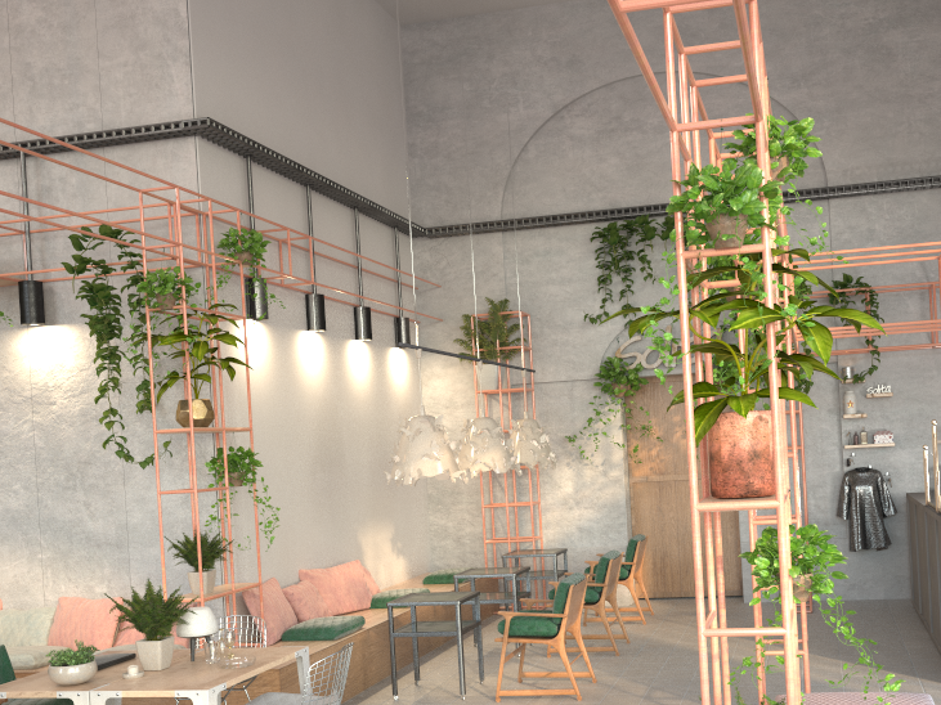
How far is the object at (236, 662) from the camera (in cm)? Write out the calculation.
Edge pixels: (219, 661), (251, 664)
Real span ≈ 18.0 cm
Apparent span = √((251 - 219)² + (664 - 661)²) = 32 px
Focal length ≈ 1140 px
Depth = focal length · real span / apparent span = 1140 · 18.0 / 32 = 641.2 cm
